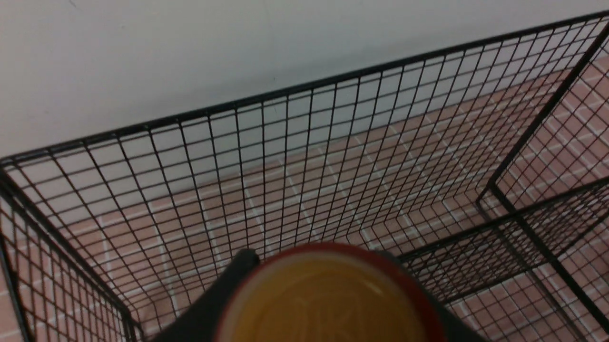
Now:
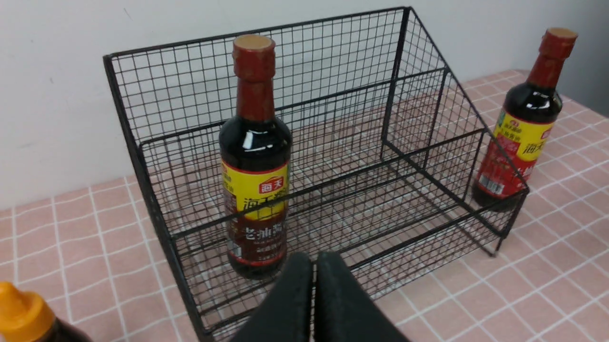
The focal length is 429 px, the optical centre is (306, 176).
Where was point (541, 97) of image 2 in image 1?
out of view
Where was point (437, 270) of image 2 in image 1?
out of view
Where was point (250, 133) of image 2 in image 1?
out of view
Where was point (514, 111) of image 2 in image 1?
out of view
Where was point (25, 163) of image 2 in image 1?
out of view
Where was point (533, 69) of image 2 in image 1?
out of view
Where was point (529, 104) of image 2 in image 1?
out of view
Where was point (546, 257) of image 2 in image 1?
out of view
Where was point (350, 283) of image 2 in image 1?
on the gripper
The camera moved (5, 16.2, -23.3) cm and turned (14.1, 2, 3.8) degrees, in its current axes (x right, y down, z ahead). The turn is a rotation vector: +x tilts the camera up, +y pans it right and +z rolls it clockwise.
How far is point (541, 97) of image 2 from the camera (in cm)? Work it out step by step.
Match in image 1: out of view, so can't triangulate
Depth by eye ~ 48.2 cm
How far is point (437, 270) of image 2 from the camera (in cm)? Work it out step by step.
Match in image 1: out of view, so can't triangulate
Depth by eye ~ 51.3 cm
